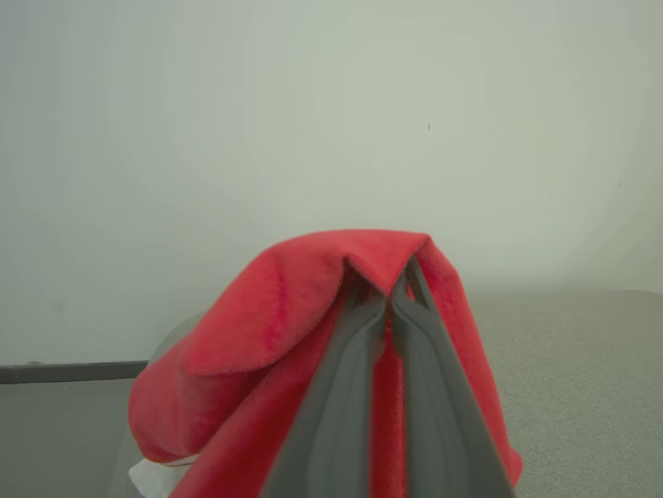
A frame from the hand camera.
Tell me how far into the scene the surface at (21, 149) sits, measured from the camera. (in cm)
53.8 cm
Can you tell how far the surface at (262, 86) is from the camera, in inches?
21.0 in
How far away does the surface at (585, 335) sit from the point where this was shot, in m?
0.534 m
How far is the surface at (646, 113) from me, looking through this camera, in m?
0.605 m
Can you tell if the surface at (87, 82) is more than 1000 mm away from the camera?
No
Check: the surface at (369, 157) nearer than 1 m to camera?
Yes
